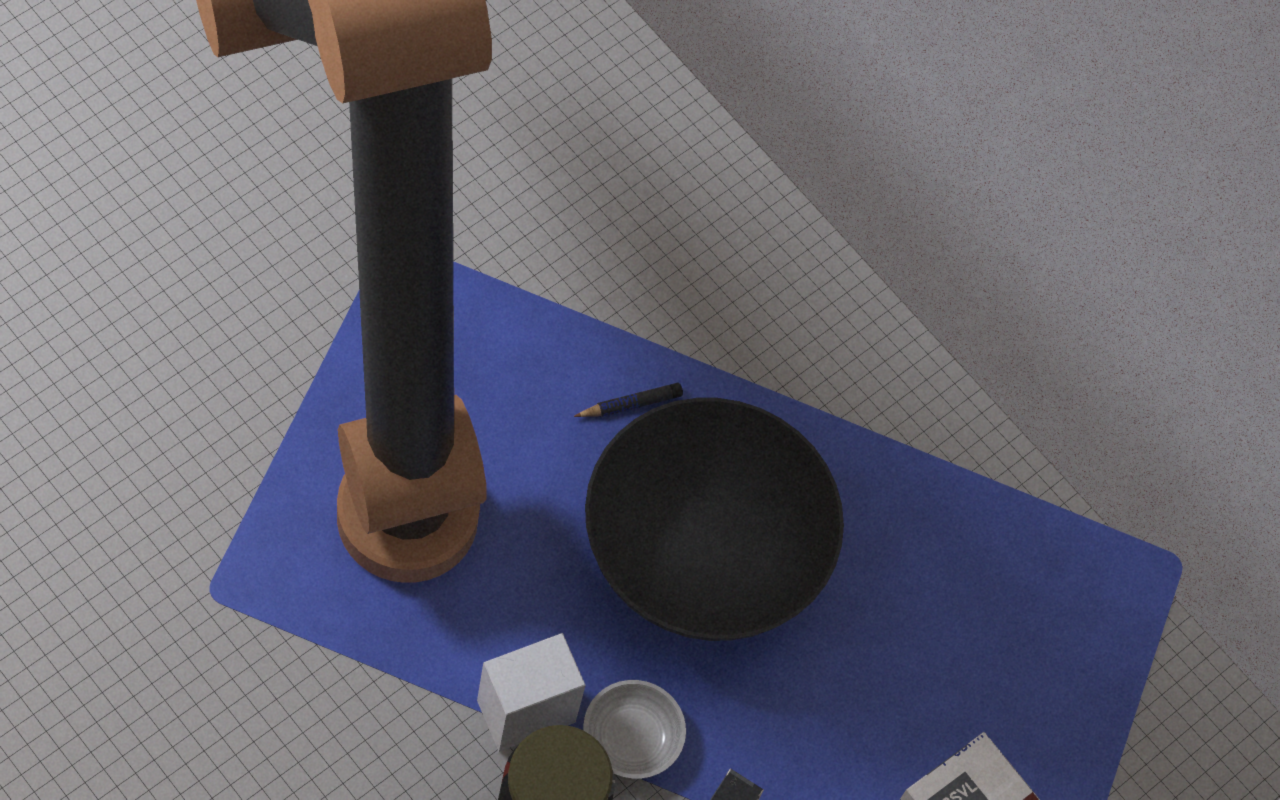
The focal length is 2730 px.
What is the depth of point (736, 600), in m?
2.098
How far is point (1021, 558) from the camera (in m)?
2.147
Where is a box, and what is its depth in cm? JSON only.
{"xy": [530, 691], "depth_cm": 196.4}
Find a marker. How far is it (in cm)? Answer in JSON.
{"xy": [633, 401], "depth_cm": 215.5}
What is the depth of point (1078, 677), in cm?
210.9
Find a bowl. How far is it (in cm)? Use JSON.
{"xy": [714, 519], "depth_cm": 212.8}
